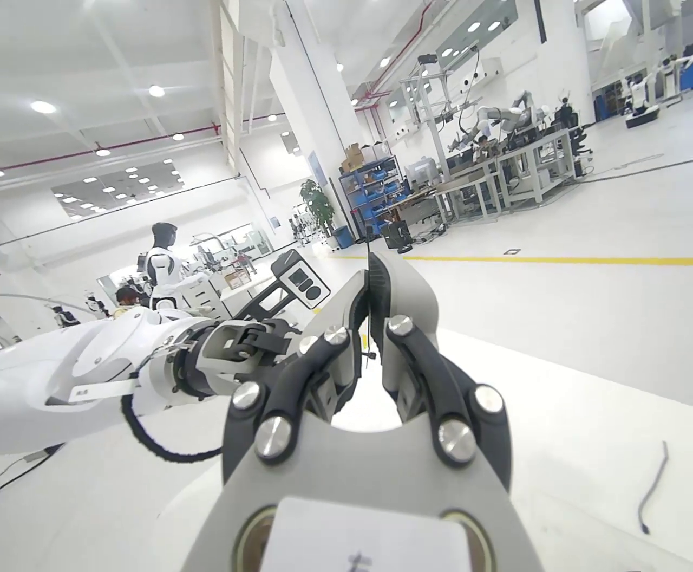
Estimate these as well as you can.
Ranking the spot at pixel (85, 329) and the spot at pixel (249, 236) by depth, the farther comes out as the spot at pixel (249, 236).
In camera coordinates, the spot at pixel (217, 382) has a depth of 0.6 feet.
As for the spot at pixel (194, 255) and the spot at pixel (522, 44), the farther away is the spot at pixel (194, 255).
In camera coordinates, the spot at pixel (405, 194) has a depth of 14.4 feet.
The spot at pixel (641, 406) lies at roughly 0.9 feet from the camera.
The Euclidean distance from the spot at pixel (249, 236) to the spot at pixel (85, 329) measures 21.5 feet.
